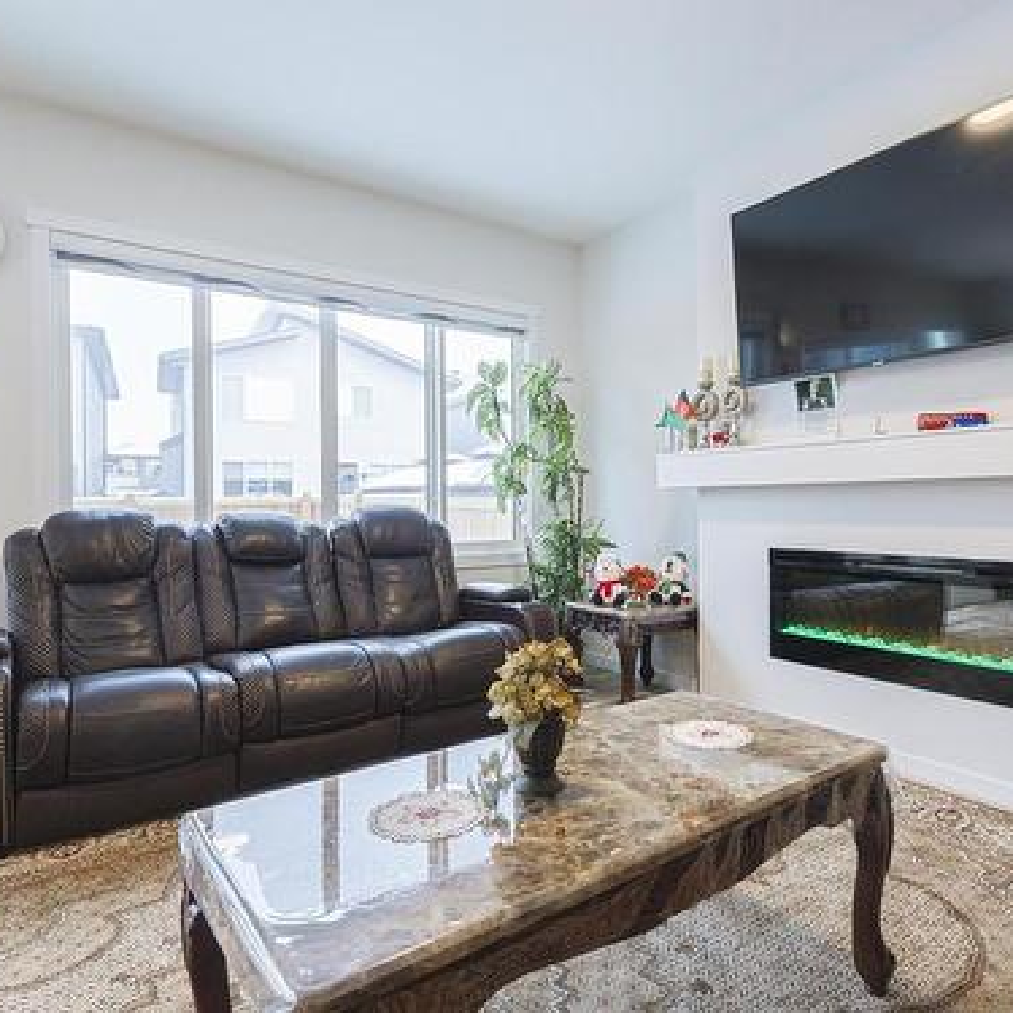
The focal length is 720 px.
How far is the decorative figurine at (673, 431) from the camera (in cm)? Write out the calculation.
Endpoints: (671, 406), (671, 451)
Actual size ≈ 23.7 cm
Size in the image = 451 − 406 = 45 px
Distance = focal length × actual size ÷ size in the image = 720 × 23.7 ÷ 45 = 379.2 cm
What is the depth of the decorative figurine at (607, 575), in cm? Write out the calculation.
Endpoints: (611, 552), (606, 606)
Actual size ≈ 28.6 cm
Size in the image = √((611 − 606)² + (606 − 552)²) = 54 px
Distance = focal length × actual size ÷ size in the image = 720 × 28.6 ÷ 54 = 381.3 cm
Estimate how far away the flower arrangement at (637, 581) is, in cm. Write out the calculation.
Endpoints: (638, 563), (638, 604)
Actual size ≈ 21.3 cm
Size in the image = 604 − 563 = 41 px
Distance = focal length × actual size ÷ size in the image = 720 × 21.3 ÷ 41 = 374.0 cm
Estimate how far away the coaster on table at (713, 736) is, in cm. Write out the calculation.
Endpoints: (665, 734), (753, 734)
Actual size ≈ 21.7 cm
Size in the image = 753 − 665 = 88 px
Distance = focal length × actual size ÷ size in the image = 720 × 21.7 ÷ 88 = 177.5 cm
